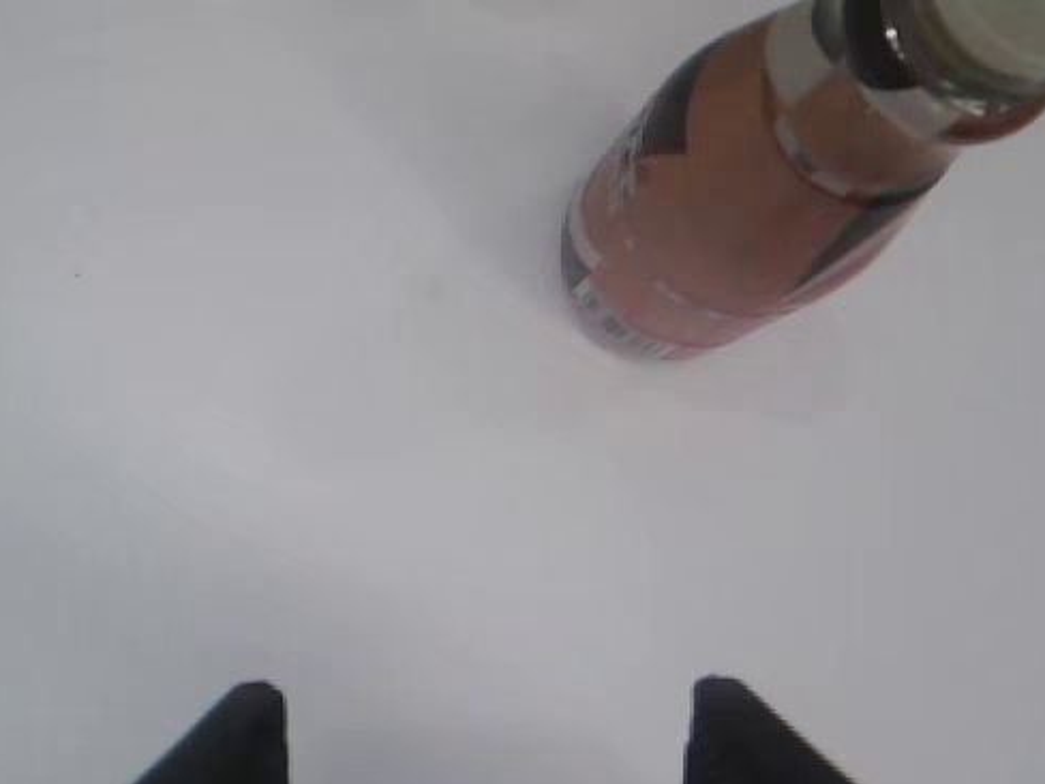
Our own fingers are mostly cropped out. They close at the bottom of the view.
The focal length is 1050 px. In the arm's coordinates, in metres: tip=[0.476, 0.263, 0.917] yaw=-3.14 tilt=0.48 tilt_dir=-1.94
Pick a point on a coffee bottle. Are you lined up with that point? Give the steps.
Coffee bottle: pixel (748, 193)
Where the gripper would land: (369, 648)
Gap right in the image ≈ 0.058 m
Gap up in the image ≈ 0.088 m
Image right, in the arm's axes = (cos(yaw), sin(yaw)) = (cos(-3.14), sin(-3.14)) = (-1.000, -0.002)
Image up, in the arm's axes = (-sin(yaw), cos(yaw)) = (0.002, -1.000)
Move = gap right × image right + gap up × image up = 0.058 × (-1.000, -0.002) + 0.088 × (0.002, -1.000) = (-0.058, -0.088) m
New position = tip + move = (0.476, 0.263) + (-0.058, -0.088) = (0.418, 0.175) m
Distance to move = √((-0.058)² + (-0.088)²) = 0.105 m
Lined up (within 0.02 m)? 0.105 ≥ 0.02, so no
